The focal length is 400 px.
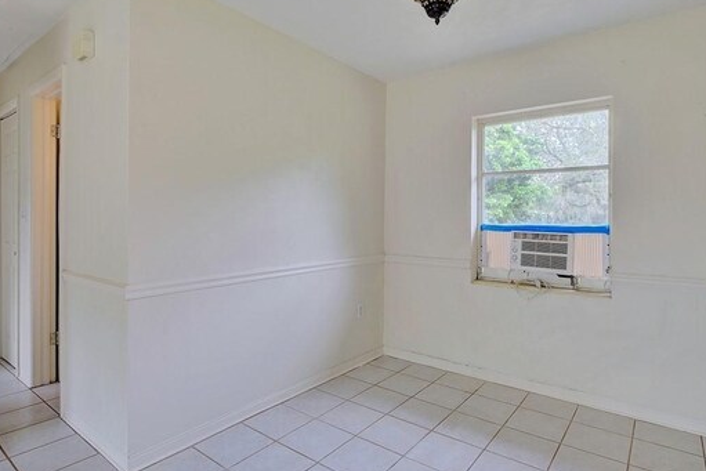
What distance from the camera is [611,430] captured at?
244 cm

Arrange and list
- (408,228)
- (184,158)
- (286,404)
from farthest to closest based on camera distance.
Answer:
(408,228)
(286,404)
(184,158)

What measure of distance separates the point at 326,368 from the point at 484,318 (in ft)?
4.27

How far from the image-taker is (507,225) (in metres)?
3.15

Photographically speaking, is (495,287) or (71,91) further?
(495,287)

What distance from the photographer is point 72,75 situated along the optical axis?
7.91 ft

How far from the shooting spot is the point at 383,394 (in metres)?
2.96

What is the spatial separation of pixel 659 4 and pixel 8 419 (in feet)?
15.1

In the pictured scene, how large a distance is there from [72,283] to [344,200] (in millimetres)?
1911

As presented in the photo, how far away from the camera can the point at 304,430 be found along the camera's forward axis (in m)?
2.45

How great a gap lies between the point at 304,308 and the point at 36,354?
198cm

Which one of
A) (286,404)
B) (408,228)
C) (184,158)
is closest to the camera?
(184,158)

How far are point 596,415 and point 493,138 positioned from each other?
6.80 feet

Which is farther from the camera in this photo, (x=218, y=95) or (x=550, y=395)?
(x=550, y=395)

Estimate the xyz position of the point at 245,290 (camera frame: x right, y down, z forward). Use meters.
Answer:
(-0.67, 0.34, 2.58)

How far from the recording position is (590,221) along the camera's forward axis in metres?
2.76

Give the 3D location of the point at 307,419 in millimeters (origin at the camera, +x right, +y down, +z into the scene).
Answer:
(-281, 1145, 2591)

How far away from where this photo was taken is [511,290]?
10.1 ft

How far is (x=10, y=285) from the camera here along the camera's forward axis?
3427mm

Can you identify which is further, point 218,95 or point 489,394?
point 489,394

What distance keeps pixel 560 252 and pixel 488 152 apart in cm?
96

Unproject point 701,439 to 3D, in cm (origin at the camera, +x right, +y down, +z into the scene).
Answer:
(199, 116, 232)

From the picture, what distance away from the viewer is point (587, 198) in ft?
9.09
